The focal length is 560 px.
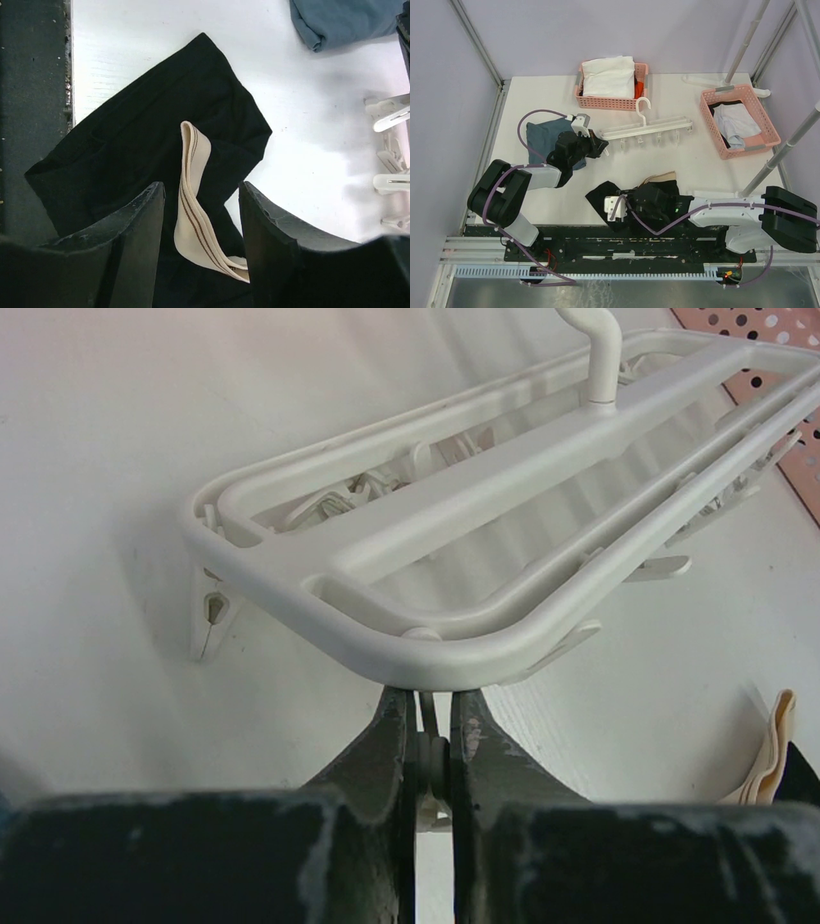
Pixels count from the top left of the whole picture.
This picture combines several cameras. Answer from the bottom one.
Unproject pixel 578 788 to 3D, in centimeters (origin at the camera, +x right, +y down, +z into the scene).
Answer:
(8.0, 8.1, 25.5)

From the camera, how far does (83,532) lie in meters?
0.207

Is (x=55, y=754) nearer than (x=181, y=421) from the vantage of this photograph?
Yes

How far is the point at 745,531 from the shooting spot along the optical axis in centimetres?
38.0

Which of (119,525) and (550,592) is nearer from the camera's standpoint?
(550,592)

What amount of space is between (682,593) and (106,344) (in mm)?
323

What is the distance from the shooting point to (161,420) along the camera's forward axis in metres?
0.233

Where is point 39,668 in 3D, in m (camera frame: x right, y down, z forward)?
(-0.121, 0.017, 0.188)

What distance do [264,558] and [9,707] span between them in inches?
4.16

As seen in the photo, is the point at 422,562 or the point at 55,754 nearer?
the point at 55,754

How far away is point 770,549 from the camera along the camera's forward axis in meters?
0.388

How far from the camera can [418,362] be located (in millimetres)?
302

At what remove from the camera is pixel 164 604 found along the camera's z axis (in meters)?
0.210

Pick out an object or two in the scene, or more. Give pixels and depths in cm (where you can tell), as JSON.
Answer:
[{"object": "hanger", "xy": [510, 475]}, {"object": "tabletop", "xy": [61, 436], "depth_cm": 21.5}]

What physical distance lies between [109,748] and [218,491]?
0.092 meters

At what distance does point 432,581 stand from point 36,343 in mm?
183

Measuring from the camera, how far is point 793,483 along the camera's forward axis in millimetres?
424

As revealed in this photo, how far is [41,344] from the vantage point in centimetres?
22.3
